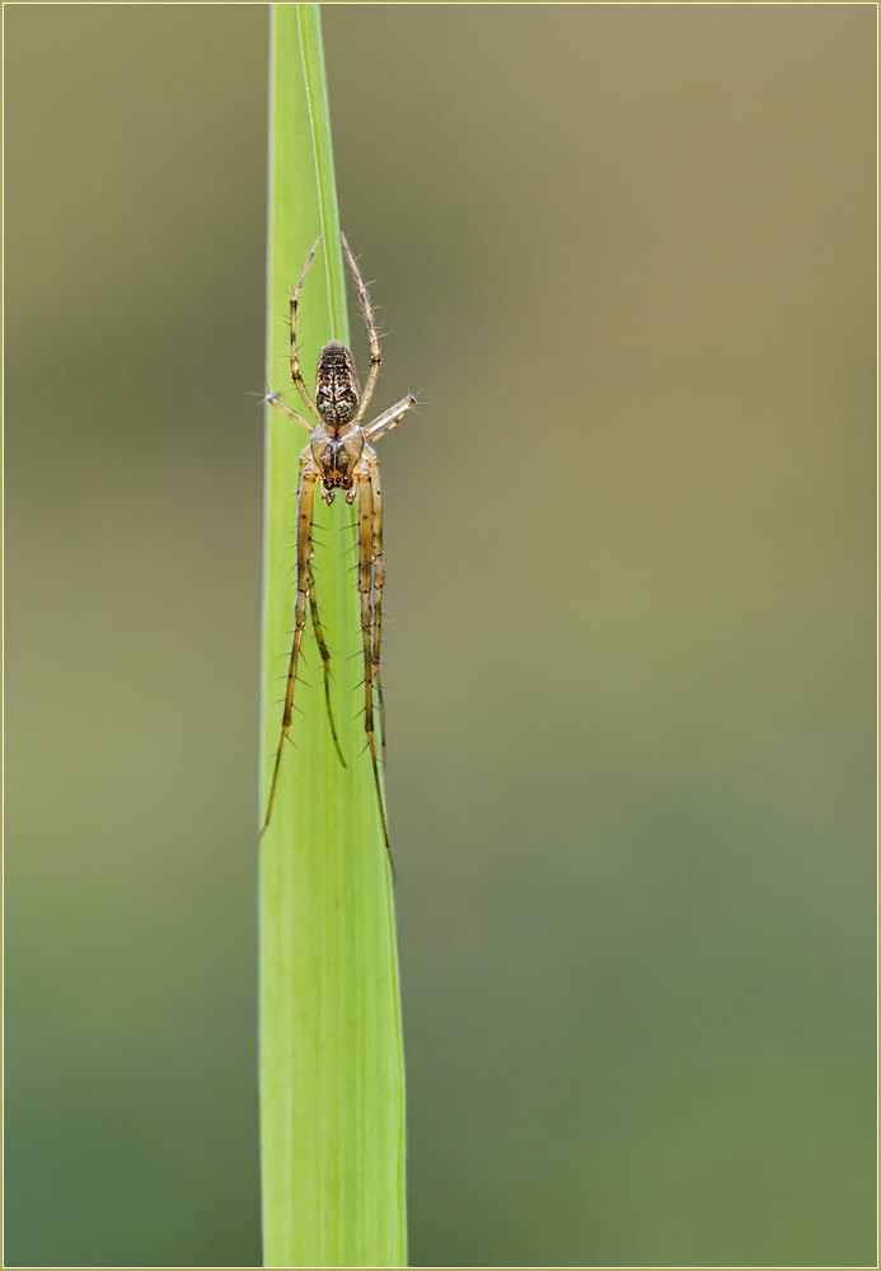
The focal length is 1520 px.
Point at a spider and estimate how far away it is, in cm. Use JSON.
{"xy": [352, 478], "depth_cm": 7.8}
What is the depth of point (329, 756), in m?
0.062
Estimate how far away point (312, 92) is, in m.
0.060
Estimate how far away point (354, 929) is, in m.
0.061
